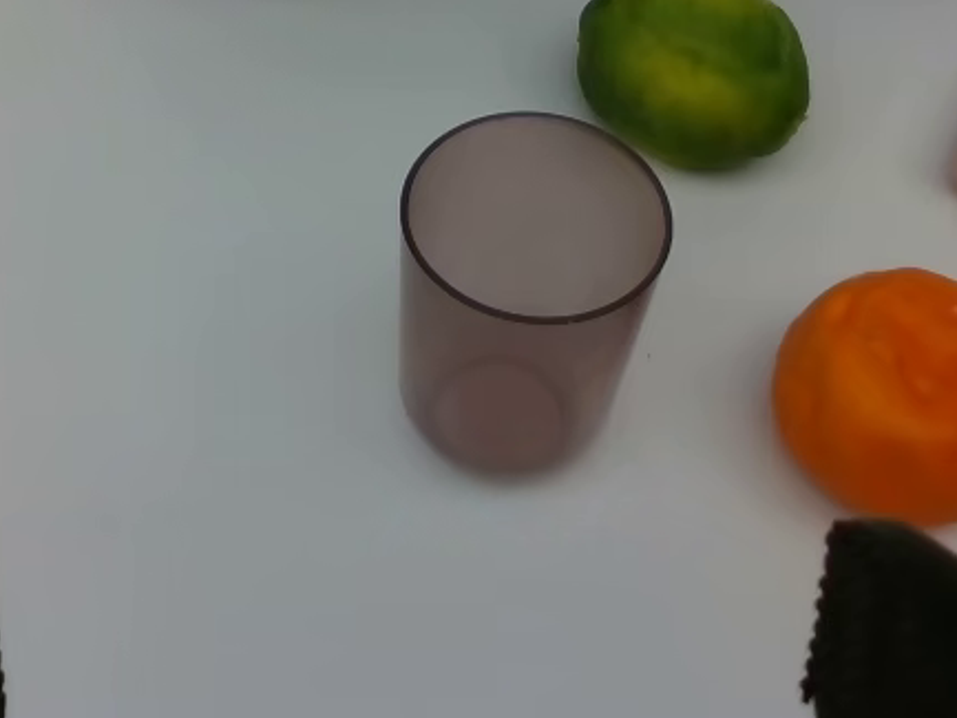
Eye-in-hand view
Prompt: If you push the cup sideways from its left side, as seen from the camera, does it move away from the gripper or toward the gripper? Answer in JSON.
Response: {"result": "away from the gripper"}

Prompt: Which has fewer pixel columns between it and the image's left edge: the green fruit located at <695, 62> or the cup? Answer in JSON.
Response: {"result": "the cup"}

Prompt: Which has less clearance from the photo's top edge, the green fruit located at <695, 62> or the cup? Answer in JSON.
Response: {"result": "the green fruit"}

